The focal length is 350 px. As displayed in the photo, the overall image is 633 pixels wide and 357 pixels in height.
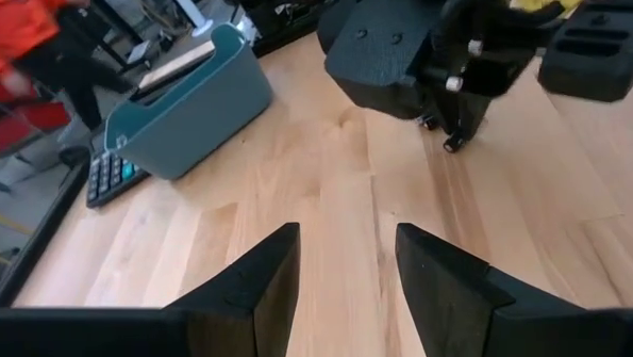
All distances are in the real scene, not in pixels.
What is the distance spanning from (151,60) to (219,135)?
15.331 feet

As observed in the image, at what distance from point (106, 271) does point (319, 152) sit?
27.8 cm

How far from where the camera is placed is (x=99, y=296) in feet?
1.208

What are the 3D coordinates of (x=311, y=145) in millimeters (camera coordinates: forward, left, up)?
(350, 5, 33)

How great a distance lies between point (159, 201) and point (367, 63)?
354 millimetres

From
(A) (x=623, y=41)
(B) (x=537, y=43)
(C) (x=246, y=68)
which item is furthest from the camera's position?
(C) (x=246, y=68)

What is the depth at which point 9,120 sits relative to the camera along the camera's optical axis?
3308 mm

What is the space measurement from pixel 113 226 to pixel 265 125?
0.779 ft

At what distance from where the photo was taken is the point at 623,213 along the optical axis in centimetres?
18.4

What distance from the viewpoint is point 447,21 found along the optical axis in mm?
145

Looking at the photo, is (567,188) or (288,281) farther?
(567,188)

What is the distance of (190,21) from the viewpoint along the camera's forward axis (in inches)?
169.79

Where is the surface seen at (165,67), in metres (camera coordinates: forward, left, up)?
(0.746, 0.326, 0.239)

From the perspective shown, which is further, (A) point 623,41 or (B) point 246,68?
(B) point 246,68

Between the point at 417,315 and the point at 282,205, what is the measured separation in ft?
0.769

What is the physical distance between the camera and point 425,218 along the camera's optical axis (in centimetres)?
24.0

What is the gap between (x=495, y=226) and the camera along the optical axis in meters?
0.213

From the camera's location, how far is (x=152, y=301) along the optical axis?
324 millimetres

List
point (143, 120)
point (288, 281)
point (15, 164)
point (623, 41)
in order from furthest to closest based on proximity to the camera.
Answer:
point (15, 164)
point (143, 120)
point (623, 41)
point (288, 281)

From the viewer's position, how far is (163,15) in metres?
4.649

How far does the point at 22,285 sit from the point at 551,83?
2.018 feet

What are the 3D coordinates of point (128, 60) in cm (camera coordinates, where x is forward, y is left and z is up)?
(450.8, 245.6, 154.2)

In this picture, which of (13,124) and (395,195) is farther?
(13,124)
